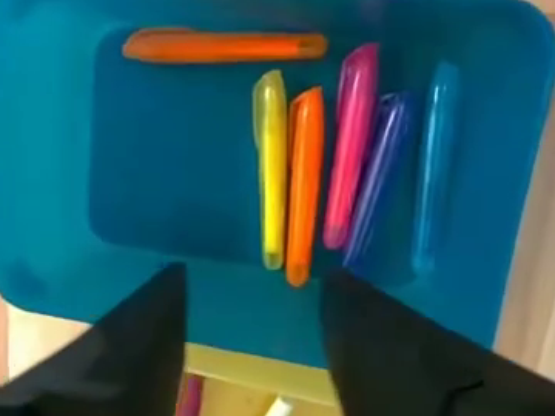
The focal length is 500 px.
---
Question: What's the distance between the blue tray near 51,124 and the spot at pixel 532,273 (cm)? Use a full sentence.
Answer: The blue tray near 51,124 and the spot at pixel 532,273 sit about 21.3 cm from each other.

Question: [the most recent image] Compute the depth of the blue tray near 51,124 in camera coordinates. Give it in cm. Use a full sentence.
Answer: Measured from the camera, the blue tray near 51,124 is 20.2 cm away.

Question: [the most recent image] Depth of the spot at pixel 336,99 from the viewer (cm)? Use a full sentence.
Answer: The spot at pixel 336,99 lies at roughly 21.5 cm from the camera.

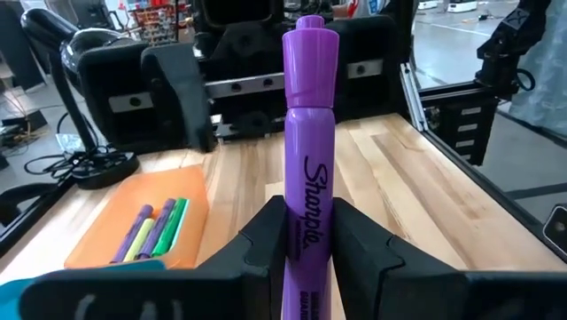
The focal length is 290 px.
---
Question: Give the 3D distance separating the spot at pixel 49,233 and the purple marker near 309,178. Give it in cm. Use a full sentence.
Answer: The actual distance between the spot at pixel 49,233 and the purple marker near 309,178 is close to 56.2 cm.

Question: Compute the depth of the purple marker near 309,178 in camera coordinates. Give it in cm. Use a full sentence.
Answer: The distance between the lens and the purple marker near 309,178 is 8.8 cm.

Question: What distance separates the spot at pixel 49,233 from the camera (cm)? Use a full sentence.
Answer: Seen from the camera, the spot at pixel 49,233 lies at a depth of 46.8 cm.

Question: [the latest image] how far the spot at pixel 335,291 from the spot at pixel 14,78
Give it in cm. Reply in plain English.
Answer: Straight-line distance, the spot at pixel 335,291 to the spot at pixel 14,78: 608.2 cm.

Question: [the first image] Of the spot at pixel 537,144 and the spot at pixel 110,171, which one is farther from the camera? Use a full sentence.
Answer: Comparing how far the spot at pixel 110,171 and the spot at pixel 537,144 are from the camera, the farther is the spot at pixel 110,171.

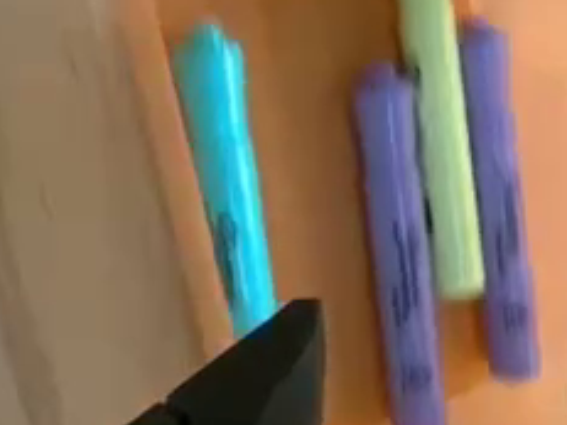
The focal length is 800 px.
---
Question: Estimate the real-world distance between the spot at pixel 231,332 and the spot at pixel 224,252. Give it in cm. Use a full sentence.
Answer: The segment joining the spot at pixel 231,332 and the spot at pixel 224,252 has a length of 2.9 cm.

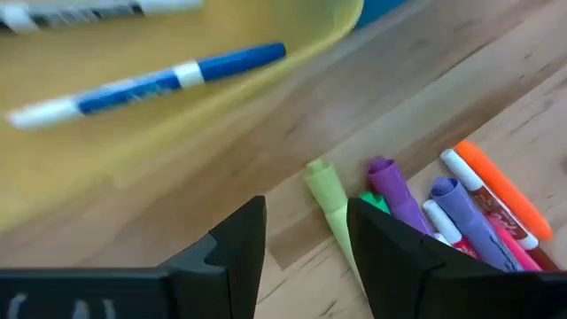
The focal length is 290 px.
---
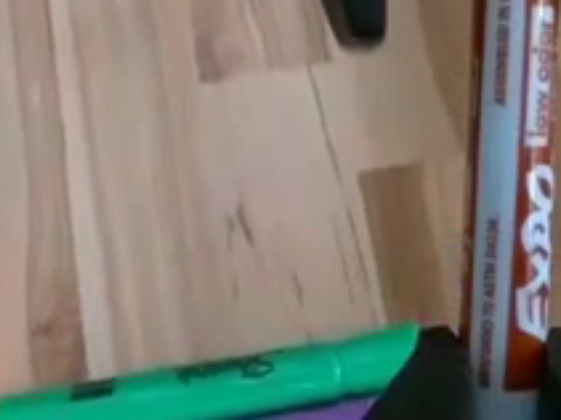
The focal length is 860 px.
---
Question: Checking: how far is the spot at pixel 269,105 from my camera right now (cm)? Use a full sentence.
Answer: The camera's distance to the spot at pixel 269,105 comes out to 28.3 cm.

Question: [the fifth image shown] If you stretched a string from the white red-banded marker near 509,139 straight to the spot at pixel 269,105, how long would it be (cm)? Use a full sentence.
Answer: In the real scene, the white red-banded marker near 509,139 and the spot at pixel 269,105 are separated by 19.2 cm, point to point.

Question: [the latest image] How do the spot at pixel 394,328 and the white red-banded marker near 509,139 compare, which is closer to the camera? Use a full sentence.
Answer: Between the spot at pixel 394,328 and the white red-banded marker near 509,139, the one that comes first in depth is the white red-banded marker near 509,139.

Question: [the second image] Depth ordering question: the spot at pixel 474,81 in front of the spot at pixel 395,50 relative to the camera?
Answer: No.

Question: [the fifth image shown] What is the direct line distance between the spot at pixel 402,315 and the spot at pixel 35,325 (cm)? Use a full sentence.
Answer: Going straight from the spot at pixel 402,315 to the spot at pixel 35,325 covers 10.8 cm.

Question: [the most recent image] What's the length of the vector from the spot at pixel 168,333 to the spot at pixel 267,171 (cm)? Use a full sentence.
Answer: The segment joining the spot at pixel 168,333 and the spot at pixel 267,171 has a length of 5.8 cm.

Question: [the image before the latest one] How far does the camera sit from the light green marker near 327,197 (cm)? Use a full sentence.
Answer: Judging by eye, the light green marker near 327,197 is 14.1 cm from the camera.

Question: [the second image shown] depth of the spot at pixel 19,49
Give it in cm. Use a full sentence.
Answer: From the lens, the spot at pixel 19,49 is about 453.6 cm away.

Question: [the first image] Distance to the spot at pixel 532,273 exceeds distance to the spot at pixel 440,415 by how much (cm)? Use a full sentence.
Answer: The depth gap between the spot at pixel 440,415 and the farther spot at pixel 532,273 is 16.0 cm.

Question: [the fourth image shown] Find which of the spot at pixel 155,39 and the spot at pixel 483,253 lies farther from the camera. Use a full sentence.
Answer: Between the spot at pixel 155,39 and the spot at pixel 483,253, the more distant from the lens is the spot at pixel 483,253.

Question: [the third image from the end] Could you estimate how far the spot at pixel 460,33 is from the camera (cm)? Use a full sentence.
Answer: The distance between the lens and the spot at pixel 460,33 is 23.7 cm.

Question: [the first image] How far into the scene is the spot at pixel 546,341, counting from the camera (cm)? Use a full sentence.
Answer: The photo places the spot at pixel 546,341 at a depth of 22.9 cm.

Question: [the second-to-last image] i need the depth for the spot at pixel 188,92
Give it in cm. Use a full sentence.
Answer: The camera's distance to the spot at pixel 188,92 comes out to 13.8 cm.

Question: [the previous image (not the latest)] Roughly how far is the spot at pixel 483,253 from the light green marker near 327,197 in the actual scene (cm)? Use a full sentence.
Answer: The light green marker near 327,197 lies at a distance from the spot at pixel 483,253 of about 10.7 cm.

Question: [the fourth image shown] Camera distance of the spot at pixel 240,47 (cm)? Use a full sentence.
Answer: The z-distance from the camera to the spot at pixel 240,47 is 14.3 cm.

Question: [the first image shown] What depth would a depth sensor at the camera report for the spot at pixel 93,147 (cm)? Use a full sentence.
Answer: Seen from the camera, the spot at pixel 93,147 lies at a depth of 23.1 cm.

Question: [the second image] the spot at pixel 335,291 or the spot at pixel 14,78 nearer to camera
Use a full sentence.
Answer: Looking at the spot at pixel 335,291 and the spot at pixel 14,78, the camera sits closer to the spot at pixel 335,291.

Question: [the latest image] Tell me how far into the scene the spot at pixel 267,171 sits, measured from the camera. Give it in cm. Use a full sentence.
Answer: The distance from the camera to the spot at pixel 267,171 is 27.6 cm.

